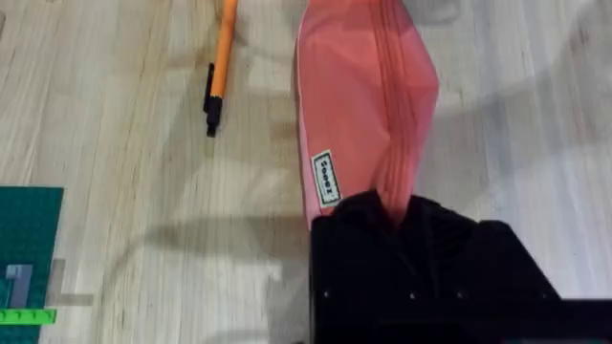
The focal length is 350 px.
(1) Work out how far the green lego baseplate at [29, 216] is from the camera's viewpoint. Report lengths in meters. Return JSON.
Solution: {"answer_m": 0.256}
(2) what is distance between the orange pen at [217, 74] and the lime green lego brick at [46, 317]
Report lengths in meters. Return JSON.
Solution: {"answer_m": 0.201}
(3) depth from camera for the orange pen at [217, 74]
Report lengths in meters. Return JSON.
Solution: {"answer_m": 0.286}
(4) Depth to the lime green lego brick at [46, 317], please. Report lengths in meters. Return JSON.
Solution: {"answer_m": 0.194}
